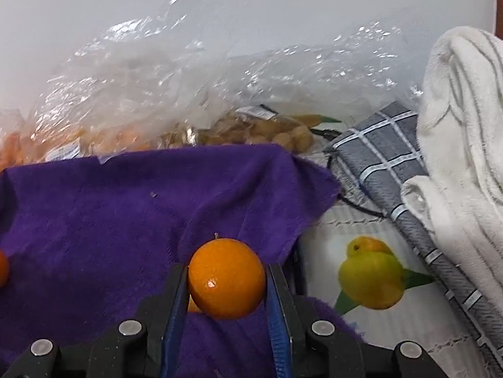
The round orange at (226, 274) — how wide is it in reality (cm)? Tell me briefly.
The round orange at (226, 274): about 2.9 cm.
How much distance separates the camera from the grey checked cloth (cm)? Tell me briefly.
About 22.3 cm.
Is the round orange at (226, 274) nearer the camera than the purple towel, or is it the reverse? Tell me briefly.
The round orange is nearer.
